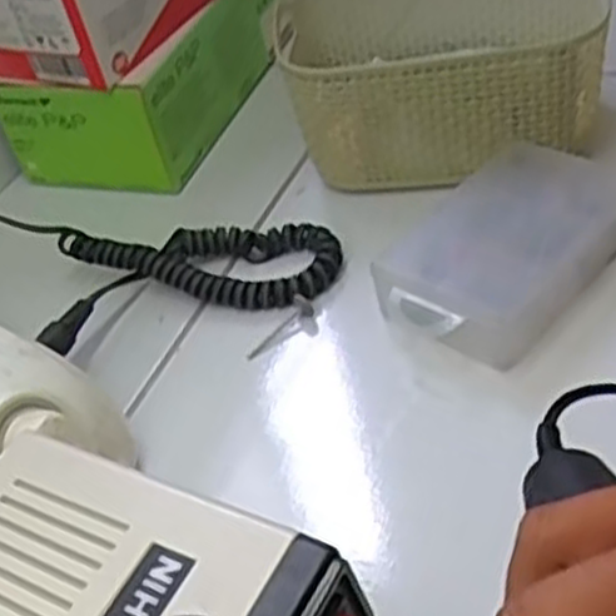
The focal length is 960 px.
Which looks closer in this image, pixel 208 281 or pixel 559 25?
pixel 208 281

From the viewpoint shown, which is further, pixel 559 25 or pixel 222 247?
pixel 559 25

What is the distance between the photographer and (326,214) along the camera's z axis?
545mm

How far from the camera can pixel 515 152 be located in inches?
19.23

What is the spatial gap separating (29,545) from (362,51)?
391 mm

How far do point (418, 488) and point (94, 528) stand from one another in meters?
0.191

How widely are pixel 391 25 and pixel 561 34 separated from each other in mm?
98

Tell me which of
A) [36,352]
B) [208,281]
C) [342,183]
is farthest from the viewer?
[342,183]

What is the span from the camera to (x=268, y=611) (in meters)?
0.258

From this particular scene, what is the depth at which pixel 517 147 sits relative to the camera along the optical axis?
0.492m

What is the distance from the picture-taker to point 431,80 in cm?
47.1

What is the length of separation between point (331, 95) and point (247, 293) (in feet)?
0.359

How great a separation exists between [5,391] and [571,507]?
0.223 meters

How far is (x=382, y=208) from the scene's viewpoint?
1.749 ft

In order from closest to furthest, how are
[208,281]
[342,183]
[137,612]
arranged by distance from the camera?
[137,612] < [208,281] < [342,183]

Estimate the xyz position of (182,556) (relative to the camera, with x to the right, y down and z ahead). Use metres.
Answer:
(-0.036, 0.070, 0.275)

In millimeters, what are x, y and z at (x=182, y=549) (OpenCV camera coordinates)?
(-36, 69, 277)

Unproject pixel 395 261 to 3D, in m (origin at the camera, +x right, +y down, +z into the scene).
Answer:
(0.040, -0.022, 0.451)

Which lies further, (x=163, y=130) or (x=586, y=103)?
(x=163, y=130)

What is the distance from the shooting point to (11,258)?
1.681ft

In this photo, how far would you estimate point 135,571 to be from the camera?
27.4cm

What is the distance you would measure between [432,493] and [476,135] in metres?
0.182

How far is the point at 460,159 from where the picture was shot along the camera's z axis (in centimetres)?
50.7
